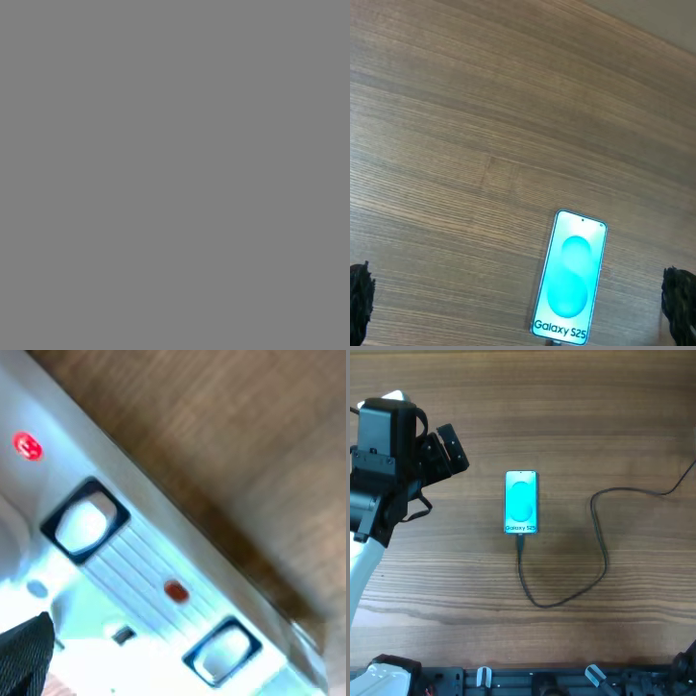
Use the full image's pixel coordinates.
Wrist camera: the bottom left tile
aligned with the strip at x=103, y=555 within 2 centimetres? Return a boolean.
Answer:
False
